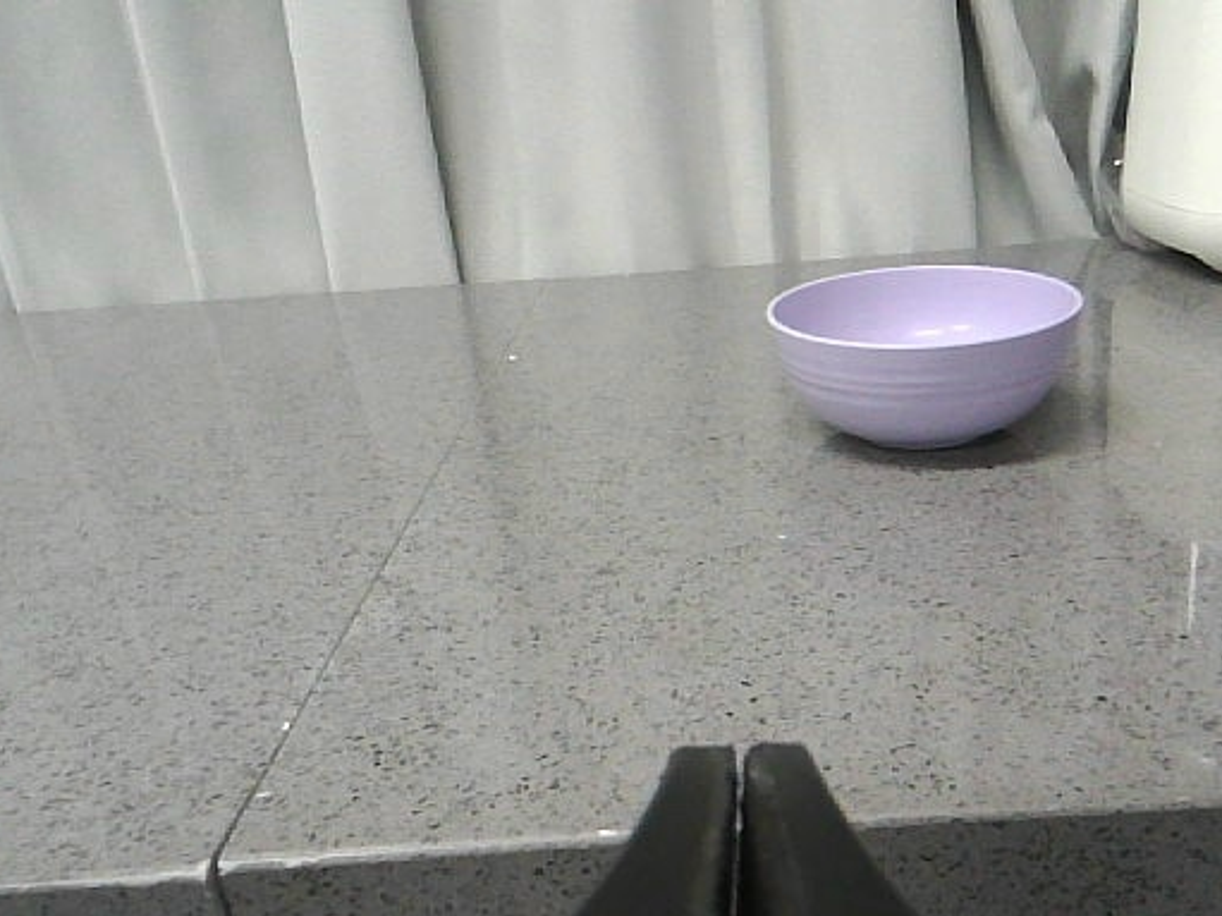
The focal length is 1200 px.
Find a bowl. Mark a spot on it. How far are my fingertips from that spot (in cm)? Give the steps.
Where the fingertips would meet: pixel (742, 838), depth: about 12.0 cm
Bowl: pixel (912, 357), depth: about 46.3 cm
Forward = object depth - fingertip depth = 46.3 - 12.0 = 34.3 cm
Right of the fingertips: about 6.6 cm
Down from the fingertips: about -10.0 cm
Total distance = sqrt(forward^2 + right^2 + down^2) = sqrt(34.3^2 + 6.6^2 + (-10.0)^2) = 36.3 cm
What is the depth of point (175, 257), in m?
0.892
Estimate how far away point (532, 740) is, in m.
0.340
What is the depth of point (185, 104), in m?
0.832
